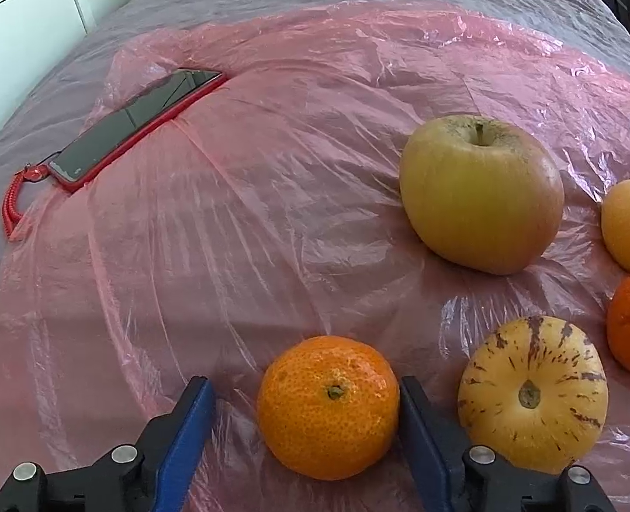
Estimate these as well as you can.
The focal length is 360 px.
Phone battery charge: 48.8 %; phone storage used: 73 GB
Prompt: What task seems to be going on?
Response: The gripper seems to be about to pick up an orange citrus fruit.

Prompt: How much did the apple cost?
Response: I can't tell the apple's price from the photo.

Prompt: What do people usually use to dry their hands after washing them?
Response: A towel.

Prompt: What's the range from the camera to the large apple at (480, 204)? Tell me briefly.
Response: The large apple at (480, 204) sits about 12 centimeters away.

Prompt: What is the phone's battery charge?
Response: The phone's battery charge is 48.8 %.

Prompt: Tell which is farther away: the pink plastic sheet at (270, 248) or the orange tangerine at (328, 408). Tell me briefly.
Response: the pink plastic sheet

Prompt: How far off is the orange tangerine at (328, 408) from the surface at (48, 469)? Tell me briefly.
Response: About 11 centimeters.

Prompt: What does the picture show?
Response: Several fruits and a phone with a red edge lie on a thin pinkish plastic sheet, with two dark gripper fingers around an orange citrus fruit.

